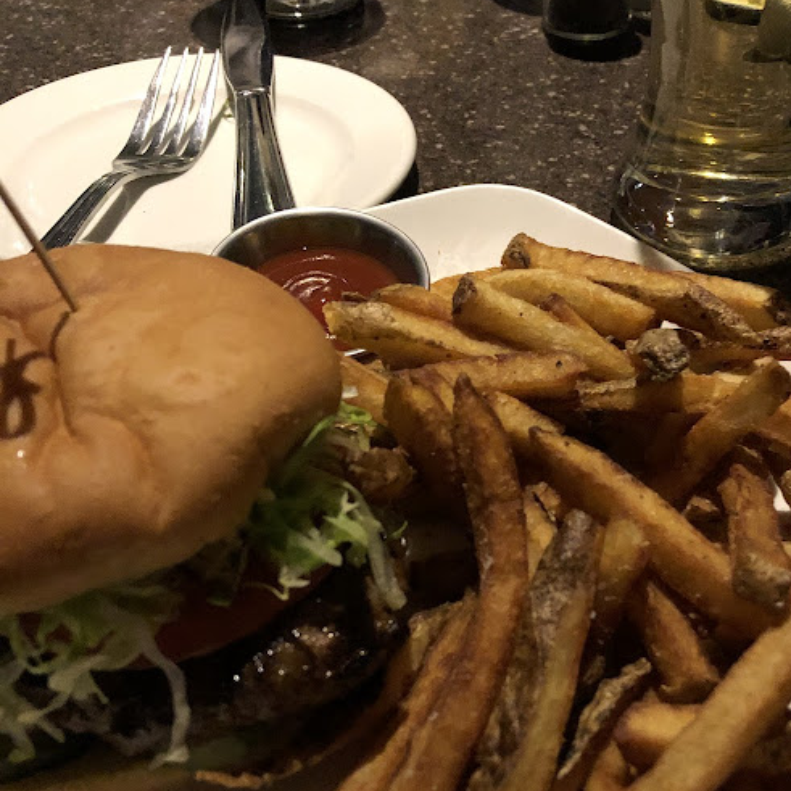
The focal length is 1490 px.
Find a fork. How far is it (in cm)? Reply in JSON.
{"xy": [150, 142], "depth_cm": 56.6}
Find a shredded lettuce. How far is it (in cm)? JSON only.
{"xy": [323, 511], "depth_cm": 35.8}
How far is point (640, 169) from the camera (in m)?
0.516
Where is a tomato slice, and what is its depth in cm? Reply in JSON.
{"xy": [224, 619], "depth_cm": 34.5}
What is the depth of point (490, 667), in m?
0.331
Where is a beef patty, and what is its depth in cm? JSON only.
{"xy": [250, 672], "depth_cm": 34.1}
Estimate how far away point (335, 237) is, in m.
0.477
